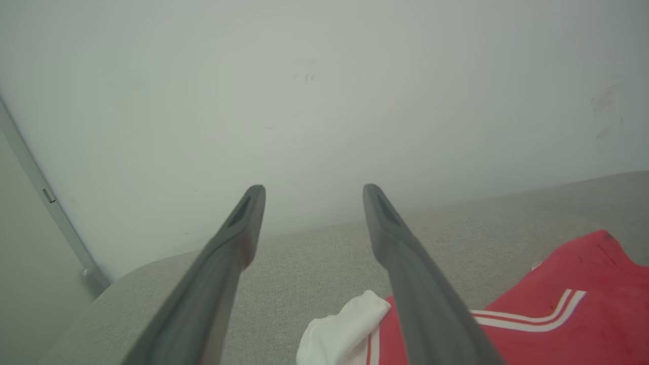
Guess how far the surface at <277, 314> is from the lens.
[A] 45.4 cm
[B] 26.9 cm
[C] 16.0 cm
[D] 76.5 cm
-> B
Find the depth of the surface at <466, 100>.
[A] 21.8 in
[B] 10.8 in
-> A
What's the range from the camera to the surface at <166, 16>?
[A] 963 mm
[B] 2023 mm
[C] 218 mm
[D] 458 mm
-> D
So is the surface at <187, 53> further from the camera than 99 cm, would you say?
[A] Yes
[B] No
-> B
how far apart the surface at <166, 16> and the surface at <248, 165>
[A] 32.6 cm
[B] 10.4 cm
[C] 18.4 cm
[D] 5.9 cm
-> A
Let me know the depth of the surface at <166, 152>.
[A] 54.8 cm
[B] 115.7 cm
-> A
